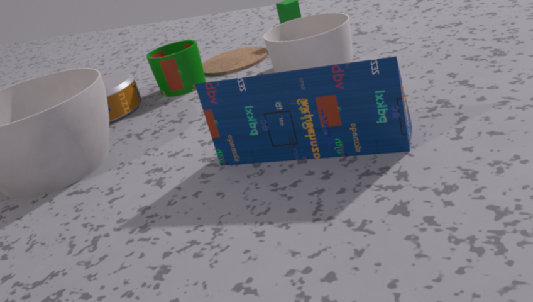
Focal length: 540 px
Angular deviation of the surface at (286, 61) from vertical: 4°
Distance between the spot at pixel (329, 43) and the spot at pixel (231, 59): 173 mm
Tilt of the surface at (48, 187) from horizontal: 66°
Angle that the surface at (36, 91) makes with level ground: 81°
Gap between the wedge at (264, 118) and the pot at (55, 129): 108 mm
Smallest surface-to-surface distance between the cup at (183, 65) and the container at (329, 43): 80 mm
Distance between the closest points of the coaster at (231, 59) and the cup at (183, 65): 9 mm
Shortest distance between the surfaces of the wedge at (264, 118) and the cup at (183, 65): 175 mm
